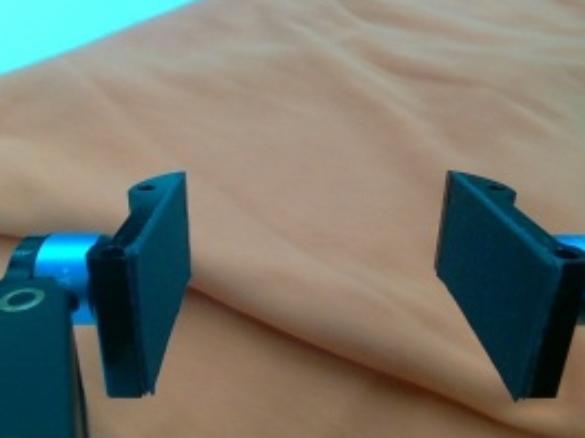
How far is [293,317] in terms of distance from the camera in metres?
0.151

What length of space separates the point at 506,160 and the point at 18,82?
0.216m

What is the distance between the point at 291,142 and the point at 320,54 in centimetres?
7.3

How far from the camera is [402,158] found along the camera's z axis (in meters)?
0.214

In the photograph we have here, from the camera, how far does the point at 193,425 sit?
0.441 ft

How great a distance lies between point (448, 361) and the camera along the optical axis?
0.475ft

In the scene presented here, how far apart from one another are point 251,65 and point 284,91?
0.087 feet

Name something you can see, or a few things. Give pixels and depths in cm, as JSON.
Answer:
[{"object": "shirt", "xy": [335, 138], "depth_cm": 21.8}]

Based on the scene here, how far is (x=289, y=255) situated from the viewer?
0.169 meters

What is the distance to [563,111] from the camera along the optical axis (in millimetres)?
248

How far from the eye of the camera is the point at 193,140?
20.7 centimetres

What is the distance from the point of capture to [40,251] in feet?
0.259

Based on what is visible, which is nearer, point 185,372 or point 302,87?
point 185,372

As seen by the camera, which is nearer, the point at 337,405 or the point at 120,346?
the point at 120,346

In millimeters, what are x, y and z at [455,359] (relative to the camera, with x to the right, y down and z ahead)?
(48, 42, 146)

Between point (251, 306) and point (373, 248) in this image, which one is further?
point (373, 248)

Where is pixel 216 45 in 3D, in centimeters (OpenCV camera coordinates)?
(-4.1, -9.3, 25.4)

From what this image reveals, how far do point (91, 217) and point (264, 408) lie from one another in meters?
0.086
